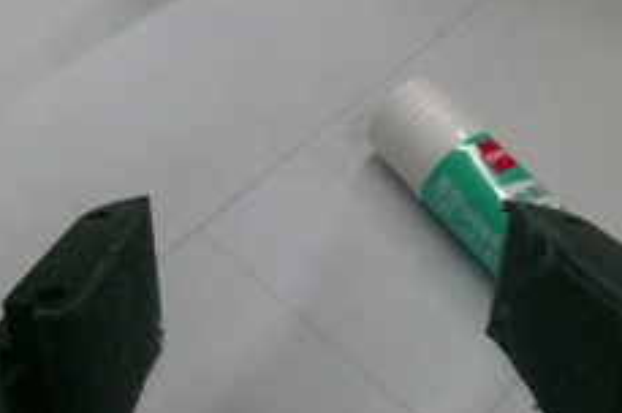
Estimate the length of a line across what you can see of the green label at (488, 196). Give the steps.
True span ≈ 2.3 cm
Edges: (454, 231), (520, 165)
Apparent span = √((520 - 454)² + (231 - 165)²) = 93 px
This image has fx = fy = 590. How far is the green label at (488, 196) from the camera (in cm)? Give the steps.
Depth = focal length · true span / apparent span = 590 · 2.3 / 93 = 14.6 cm
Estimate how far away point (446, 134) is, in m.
0.16
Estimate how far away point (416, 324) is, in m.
0.16
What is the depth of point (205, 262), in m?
0.16
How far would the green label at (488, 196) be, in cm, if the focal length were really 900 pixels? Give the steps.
Depth = focal length · true span / apparent span = 900 · 2.3 / 93 = 22.3 cm
